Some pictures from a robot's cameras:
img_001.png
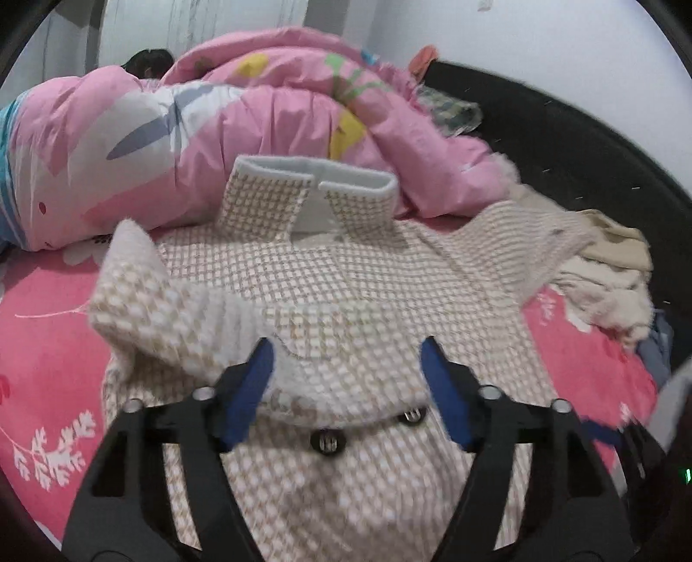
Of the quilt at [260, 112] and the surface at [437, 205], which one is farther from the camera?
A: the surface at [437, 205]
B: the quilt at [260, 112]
A
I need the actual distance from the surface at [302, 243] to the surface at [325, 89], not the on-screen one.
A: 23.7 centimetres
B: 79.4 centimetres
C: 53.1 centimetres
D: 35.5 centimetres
A
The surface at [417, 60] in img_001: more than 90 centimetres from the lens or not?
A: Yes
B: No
A
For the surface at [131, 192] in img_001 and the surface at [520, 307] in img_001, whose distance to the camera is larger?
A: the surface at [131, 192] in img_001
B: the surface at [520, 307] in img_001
B
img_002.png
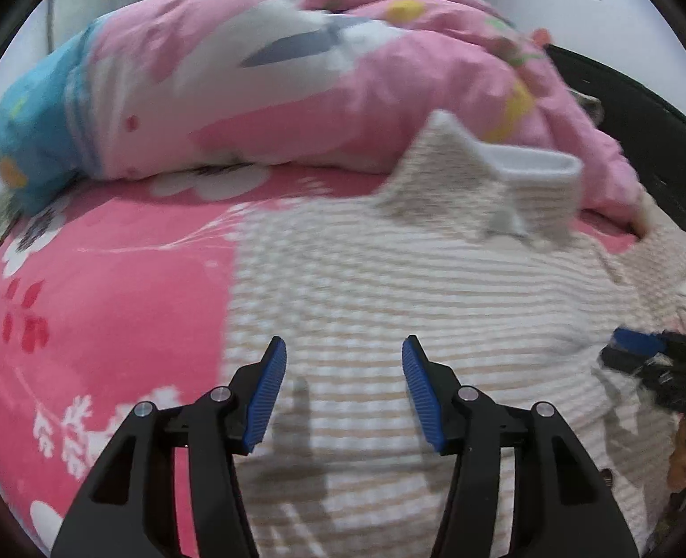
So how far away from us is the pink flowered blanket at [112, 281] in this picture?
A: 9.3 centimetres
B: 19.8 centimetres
B
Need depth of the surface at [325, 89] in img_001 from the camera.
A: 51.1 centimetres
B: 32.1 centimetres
B
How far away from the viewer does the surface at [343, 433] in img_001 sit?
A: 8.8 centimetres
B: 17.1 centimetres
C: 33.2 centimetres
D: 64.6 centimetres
B
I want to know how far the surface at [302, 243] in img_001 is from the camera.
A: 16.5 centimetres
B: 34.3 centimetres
B
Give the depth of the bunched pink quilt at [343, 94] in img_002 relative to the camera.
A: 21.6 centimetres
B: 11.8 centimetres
A
